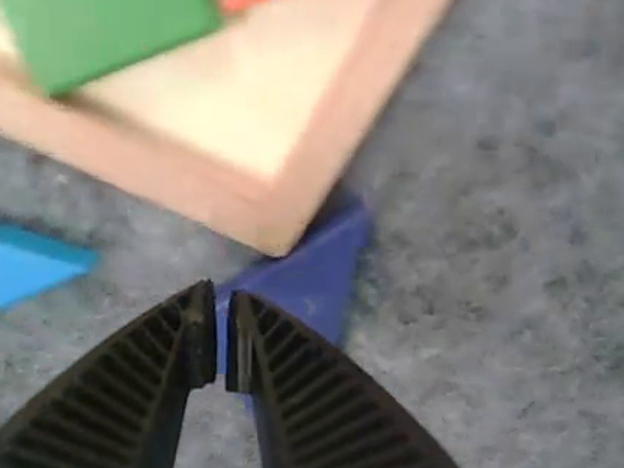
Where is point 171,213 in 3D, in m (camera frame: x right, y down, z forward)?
(-0.030, -0.004, 0.137)

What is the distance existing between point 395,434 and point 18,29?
87 mm

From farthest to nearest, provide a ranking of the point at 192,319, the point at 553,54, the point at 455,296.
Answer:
the point at 455,296
the point at 553,54
the point at 192,319

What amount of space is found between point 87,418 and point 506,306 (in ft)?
0.336

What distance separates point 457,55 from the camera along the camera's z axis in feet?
0.425

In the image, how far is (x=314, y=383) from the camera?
100 millimetres

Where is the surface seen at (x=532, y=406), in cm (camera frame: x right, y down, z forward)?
(5.4, 4.2, 17.2)

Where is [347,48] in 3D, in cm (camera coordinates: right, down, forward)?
(0.6, -3.4, 11.9)

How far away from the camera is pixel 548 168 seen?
5.63 inches

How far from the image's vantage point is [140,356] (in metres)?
0.101

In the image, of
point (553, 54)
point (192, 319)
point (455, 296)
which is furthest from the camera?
point (455, 296)

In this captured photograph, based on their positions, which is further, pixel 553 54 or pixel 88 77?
pixel 553 54

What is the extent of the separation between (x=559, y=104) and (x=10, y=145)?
111 mm

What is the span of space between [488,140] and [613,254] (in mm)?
41

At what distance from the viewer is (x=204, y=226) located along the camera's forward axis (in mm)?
139

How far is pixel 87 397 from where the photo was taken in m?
0.092

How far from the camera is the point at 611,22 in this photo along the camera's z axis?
0.426ft

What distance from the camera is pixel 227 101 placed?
124 mm

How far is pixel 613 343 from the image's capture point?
0.165 metres

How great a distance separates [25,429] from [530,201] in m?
0.109

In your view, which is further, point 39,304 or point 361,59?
point 39,304

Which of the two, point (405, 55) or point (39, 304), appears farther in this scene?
point (39, 304)
